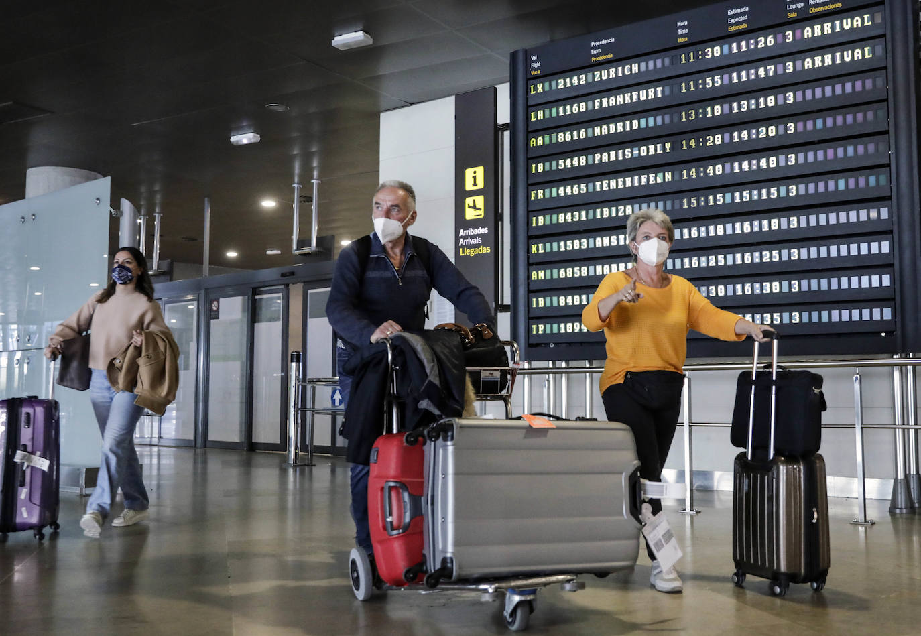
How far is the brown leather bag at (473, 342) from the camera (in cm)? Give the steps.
Edges: (434, 328), (508, 364)
Real size ≈ 29.7 cm
Size in pixels = √((508 - 434)² + (364 - 328)²) = 82 px
Focal length ≈ 840 px
Depth = focal length · real size / size in pixels = 840 · 29.7 / 82 = 304.2 cm
